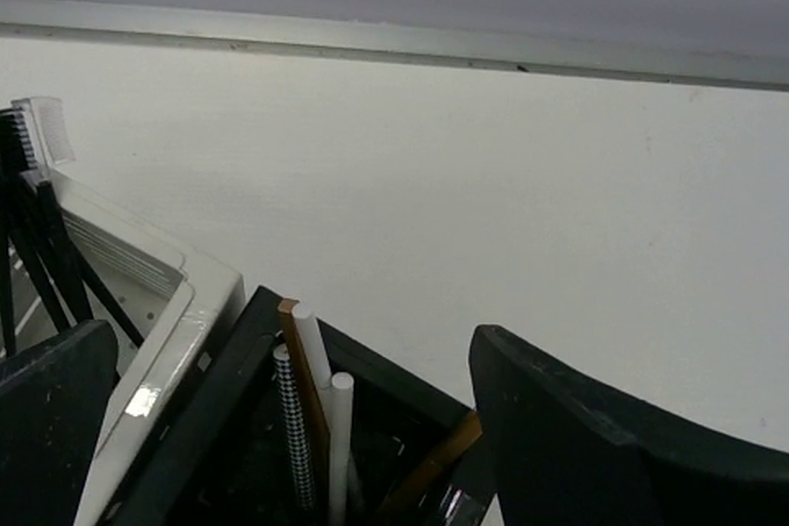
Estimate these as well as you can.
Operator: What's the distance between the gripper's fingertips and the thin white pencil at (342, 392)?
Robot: 3.0 inches
